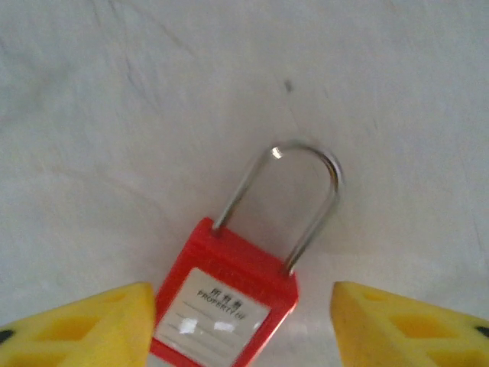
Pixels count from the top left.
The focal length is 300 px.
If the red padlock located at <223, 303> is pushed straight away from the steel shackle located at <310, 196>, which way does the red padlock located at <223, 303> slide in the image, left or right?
left
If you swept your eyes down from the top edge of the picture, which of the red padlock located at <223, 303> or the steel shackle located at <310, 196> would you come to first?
the steel shackle
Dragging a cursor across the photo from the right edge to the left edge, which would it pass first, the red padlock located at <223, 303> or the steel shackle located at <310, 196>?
the steel shackle
